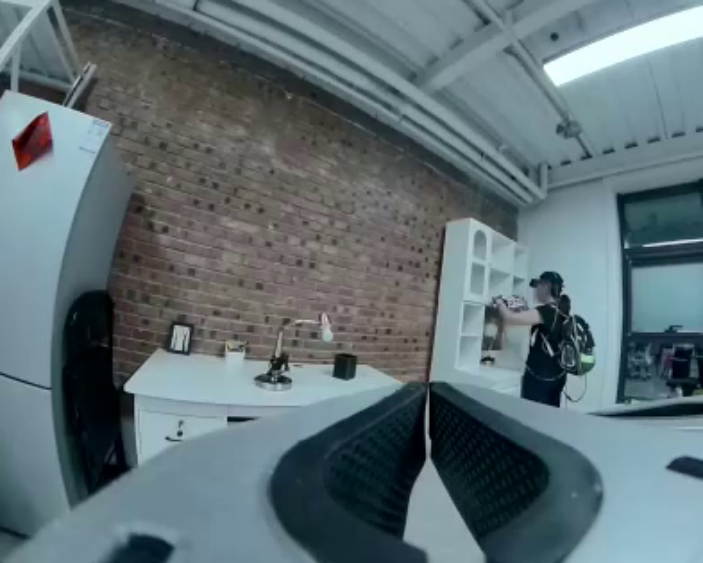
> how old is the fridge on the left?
Can't tell from the photo.
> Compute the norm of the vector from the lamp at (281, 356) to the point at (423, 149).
1945 mm
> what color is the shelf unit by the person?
White.
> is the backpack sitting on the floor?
No, a person is wearing it.
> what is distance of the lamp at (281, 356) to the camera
1152 mm
